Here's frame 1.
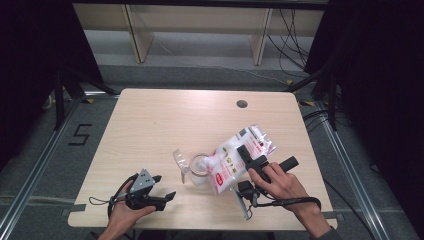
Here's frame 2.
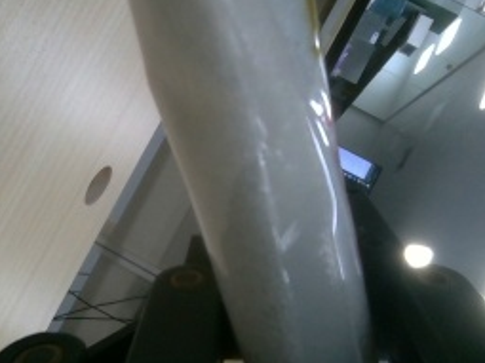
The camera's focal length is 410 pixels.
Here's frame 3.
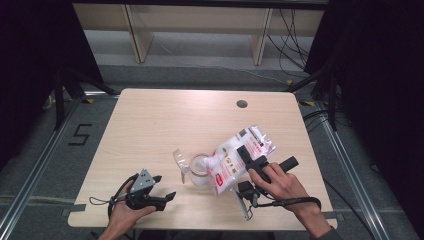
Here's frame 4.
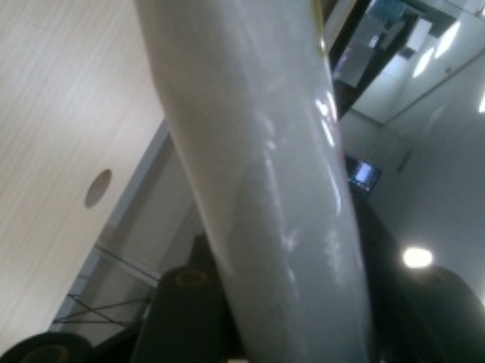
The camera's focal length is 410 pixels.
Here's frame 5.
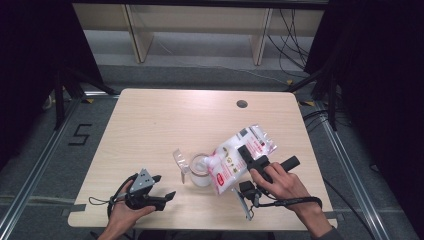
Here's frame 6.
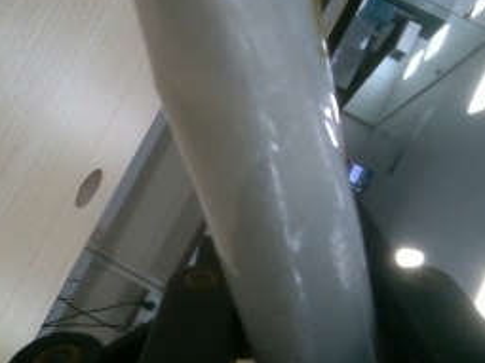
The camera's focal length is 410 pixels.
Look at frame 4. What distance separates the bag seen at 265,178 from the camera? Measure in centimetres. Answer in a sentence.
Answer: It's about 6.4 centimetres away.
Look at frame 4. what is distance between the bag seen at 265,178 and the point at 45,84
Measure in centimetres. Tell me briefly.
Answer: Estimated: 26.8 centimetres.
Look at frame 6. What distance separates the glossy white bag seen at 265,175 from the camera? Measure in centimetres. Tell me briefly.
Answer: Around 6.4 centimetres.
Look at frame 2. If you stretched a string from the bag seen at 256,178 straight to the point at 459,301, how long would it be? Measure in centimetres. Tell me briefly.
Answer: Straight line: 4.0 centimetres.
